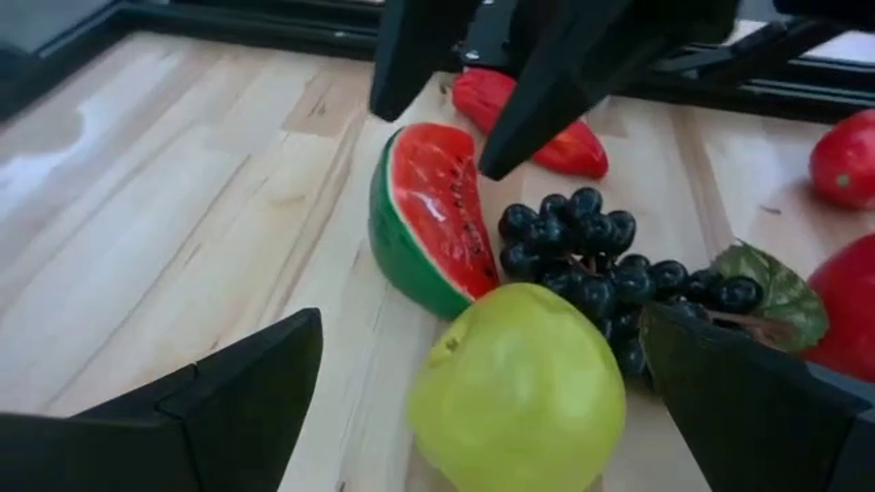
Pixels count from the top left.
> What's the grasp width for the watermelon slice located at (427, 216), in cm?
6.3 cm
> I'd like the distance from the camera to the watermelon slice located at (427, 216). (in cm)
22.3 cm
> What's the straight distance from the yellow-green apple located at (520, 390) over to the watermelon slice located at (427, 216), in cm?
11.3 cm
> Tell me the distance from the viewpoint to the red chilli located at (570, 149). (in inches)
11.2 in
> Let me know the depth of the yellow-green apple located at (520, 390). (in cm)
13.1 cm
